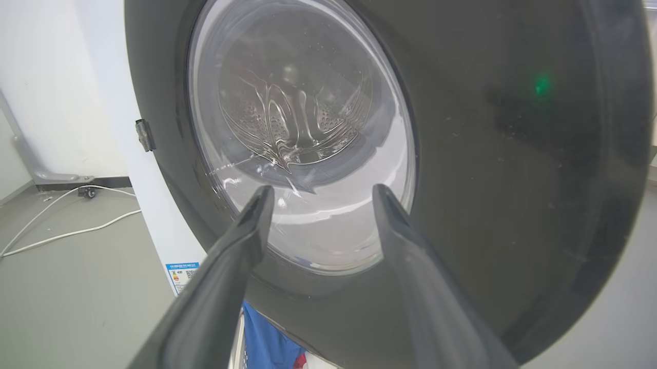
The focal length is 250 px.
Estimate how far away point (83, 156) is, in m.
0.931
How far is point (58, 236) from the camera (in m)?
0.775
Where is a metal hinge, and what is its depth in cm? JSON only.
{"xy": [145, 134], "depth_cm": 36.5}
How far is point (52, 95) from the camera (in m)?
0.808
